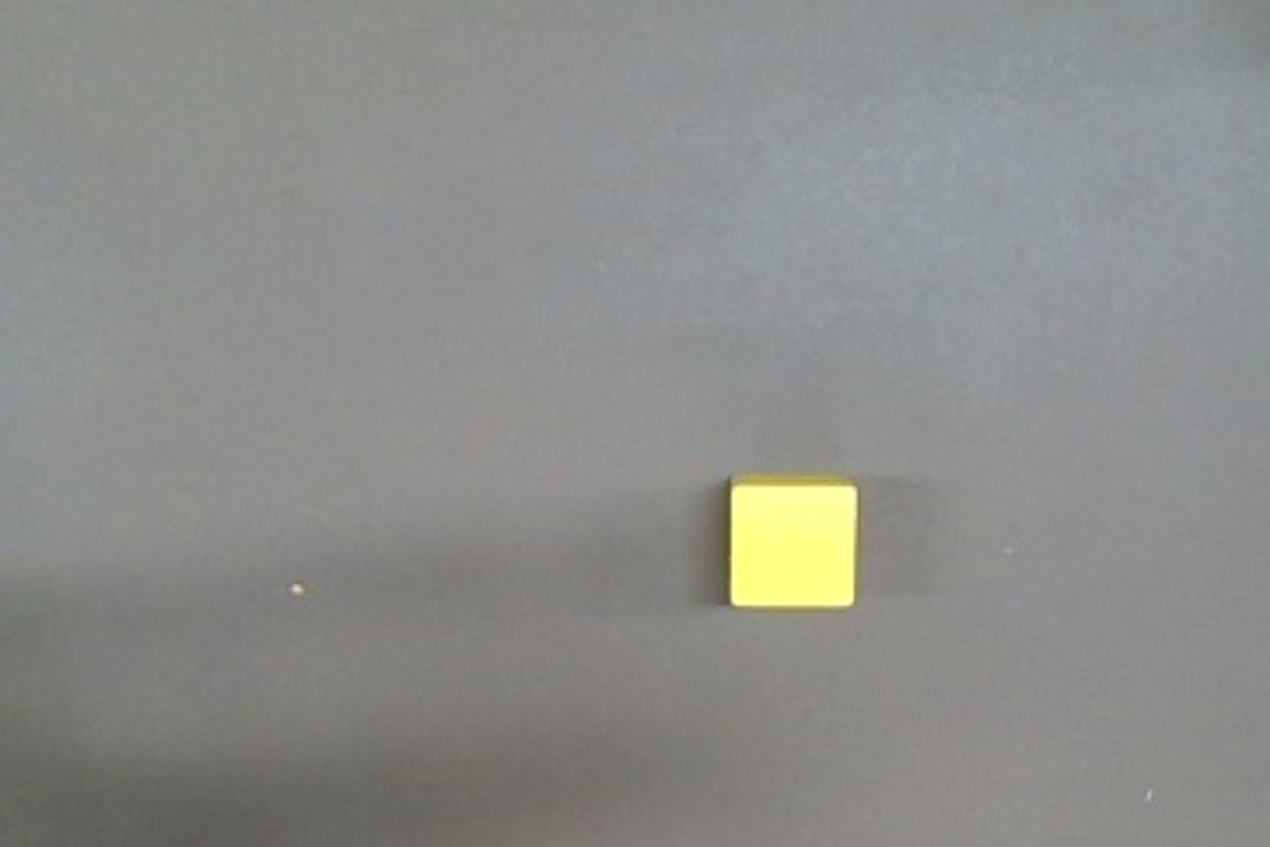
Quick check: width of the yellow block? Use m. Roughly is fine. Just the number.
0.05
How far does the camera sit from the yellow block? Use m. Roughly is fine. Just the number.
0.54
